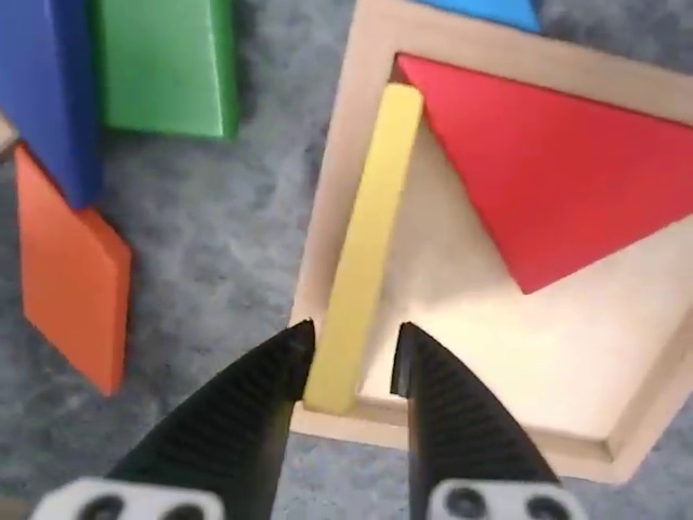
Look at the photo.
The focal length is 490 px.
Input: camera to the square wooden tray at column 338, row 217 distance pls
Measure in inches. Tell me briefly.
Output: Looks like 5.1 inches.
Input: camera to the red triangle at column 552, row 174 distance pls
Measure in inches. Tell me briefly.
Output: Looks like 4.9 inches.
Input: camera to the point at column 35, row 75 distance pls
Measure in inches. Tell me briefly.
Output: Looks like 4.3 inches.
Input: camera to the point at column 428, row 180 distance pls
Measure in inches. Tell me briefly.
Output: Looks like 5.1 inches.
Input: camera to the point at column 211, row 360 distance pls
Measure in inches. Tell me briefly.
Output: Looks like 6.3 inches.
